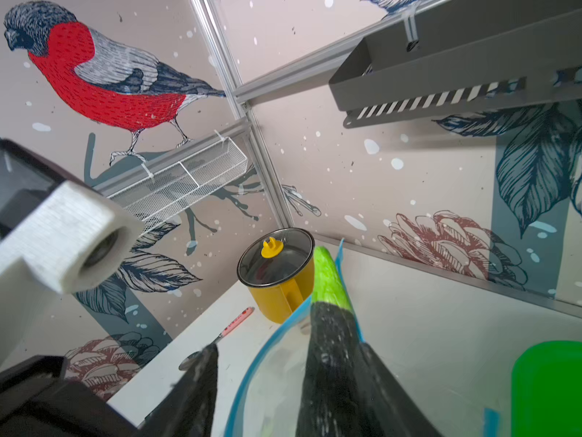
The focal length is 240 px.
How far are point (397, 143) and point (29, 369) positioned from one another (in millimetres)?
521

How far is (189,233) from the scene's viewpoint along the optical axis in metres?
0.652

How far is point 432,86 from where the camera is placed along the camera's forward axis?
0.240 meters

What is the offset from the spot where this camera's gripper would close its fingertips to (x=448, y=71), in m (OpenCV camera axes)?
(0.144, -0.174, 0.128)

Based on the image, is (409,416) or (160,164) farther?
(160,164)

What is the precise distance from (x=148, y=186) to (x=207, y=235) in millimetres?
206

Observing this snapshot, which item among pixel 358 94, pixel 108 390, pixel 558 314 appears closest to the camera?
pixel 358 94

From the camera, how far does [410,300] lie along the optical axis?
0.469m

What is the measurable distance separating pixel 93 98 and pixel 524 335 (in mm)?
844

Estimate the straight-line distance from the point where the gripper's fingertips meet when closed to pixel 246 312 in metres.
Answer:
0.508

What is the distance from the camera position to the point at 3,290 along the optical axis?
7.4cm

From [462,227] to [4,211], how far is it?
56.5 centimetres

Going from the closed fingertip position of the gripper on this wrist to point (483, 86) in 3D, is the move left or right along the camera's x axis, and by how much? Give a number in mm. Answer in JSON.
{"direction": "right", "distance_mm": 178}

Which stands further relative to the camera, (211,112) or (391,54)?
(211,112)

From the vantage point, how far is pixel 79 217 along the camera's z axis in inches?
3.09

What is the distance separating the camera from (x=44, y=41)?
1.405 ft

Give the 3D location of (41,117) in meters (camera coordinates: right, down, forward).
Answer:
(-0.461, -0.173, 0.440)

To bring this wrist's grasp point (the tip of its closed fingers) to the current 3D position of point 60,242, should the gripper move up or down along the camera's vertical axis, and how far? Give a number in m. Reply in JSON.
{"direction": "up", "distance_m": 0.043}

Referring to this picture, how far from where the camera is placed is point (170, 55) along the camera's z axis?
1.842 feet

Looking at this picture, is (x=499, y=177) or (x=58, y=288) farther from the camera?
(x=499, y=177)

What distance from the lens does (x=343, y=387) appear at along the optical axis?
9.3 centimetres

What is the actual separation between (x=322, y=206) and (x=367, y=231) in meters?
0.141

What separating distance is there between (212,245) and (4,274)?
2.117 ft

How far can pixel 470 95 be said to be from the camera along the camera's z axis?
23.5 centimetres

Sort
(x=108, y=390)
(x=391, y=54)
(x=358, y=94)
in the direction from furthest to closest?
(x=108, y=390) > (x=391, y=54) > (x=358, y=94)

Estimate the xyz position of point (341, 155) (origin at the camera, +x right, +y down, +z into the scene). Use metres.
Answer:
(0.116, -0.136, 0.568)

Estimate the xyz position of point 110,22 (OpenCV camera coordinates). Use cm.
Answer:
(-36.7, -37.0, 48.3)
